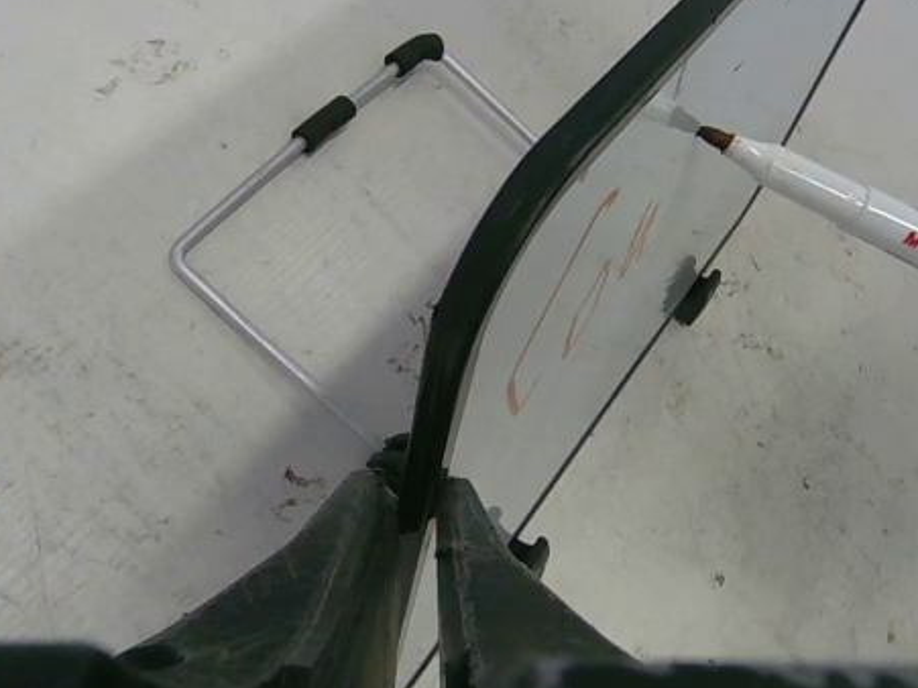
the black strip at (336, 112) side relative to gripper (left/right): left
tool tip to the white marker at (870, 214): 11 centimeters
